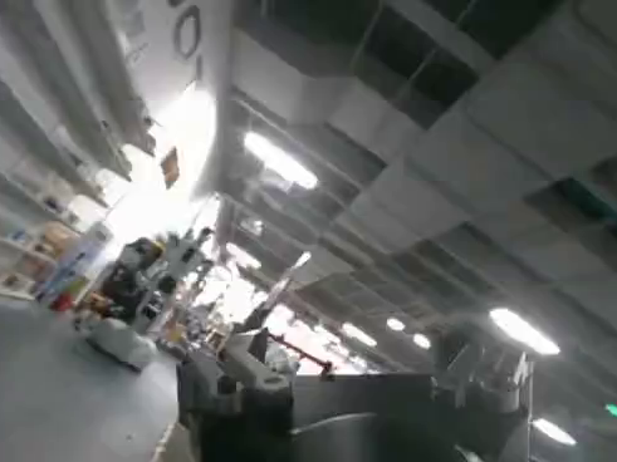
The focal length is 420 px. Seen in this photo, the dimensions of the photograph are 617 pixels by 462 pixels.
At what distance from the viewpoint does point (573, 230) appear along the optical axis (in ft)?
14.39

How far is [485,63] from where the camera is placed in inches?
133.74

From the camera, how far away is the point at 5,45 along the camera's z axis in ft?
7.14

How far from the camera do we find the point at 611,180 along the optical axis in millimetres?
3521

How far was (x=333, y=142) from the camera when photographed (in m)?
6.20

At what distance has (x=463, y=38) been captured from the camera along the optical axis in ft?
11.22

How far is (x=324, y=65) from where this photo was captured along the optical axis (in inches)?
191.51
